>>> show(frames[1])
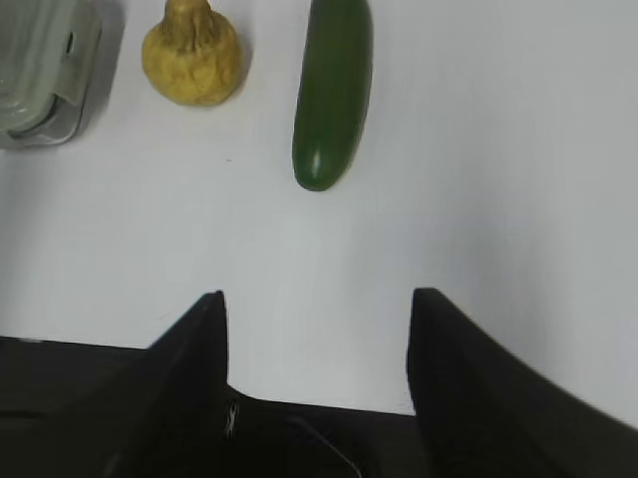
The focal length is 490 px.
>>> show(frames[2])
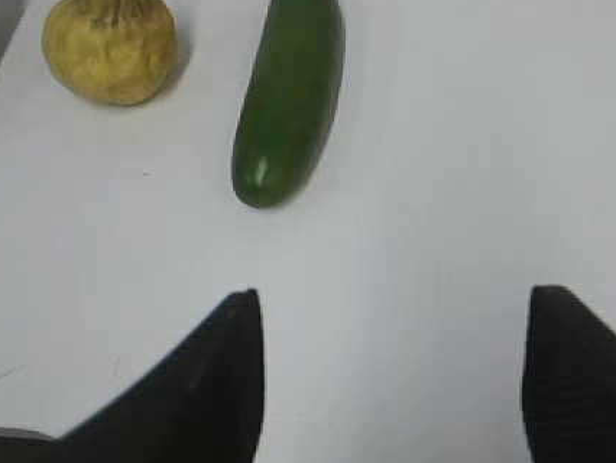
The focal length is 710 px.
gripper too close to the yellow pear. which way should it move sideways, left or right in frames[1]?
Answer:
right
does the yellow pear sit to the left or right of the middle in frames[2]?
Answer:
left
